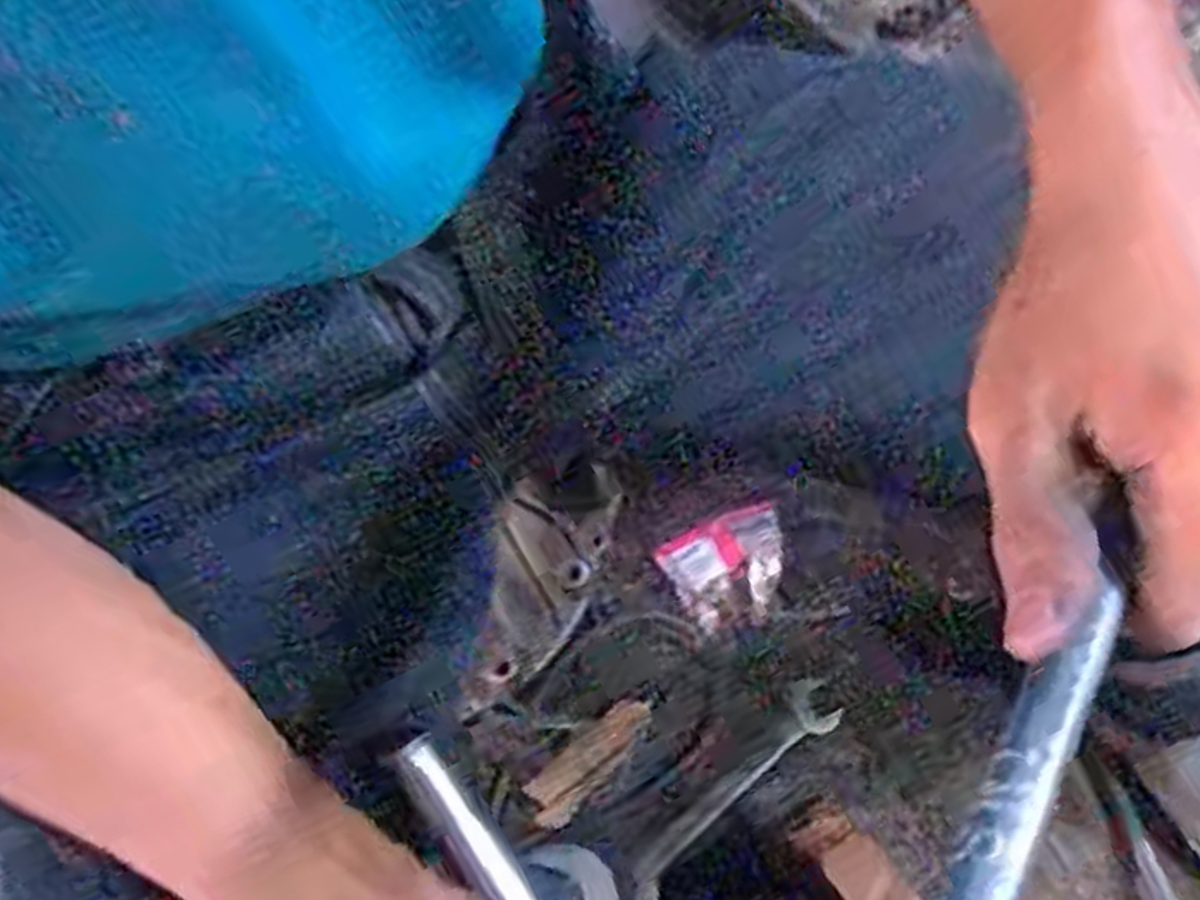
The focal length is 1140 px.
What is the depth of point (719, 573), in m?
0.963
